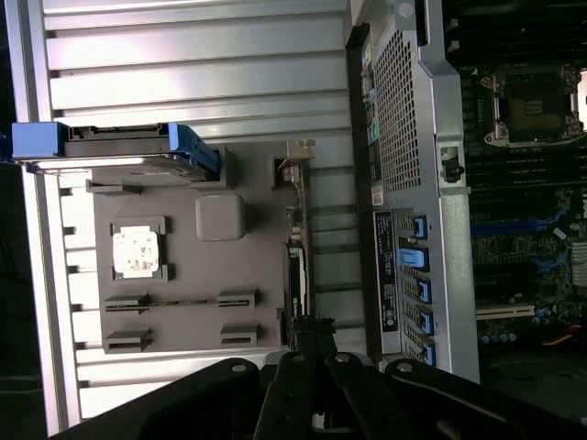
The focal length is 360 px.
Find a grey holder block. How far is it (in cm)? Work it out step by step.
Position in the image: (235, 335)
Opposite edges: (220, 336), (258, 334)
Size in the image = sqrt((258 - 220)^2 + (336 - 334)^2) = 38 px
Physical size: about 3.7 cm
Depth = focal length * physical size / size in the image = 360 * 3.7 / 38 = 35.1 cm
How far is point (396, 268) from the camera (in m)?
0.35
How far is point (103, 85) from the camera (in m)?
0.36
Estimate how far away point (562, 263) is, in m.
0.36
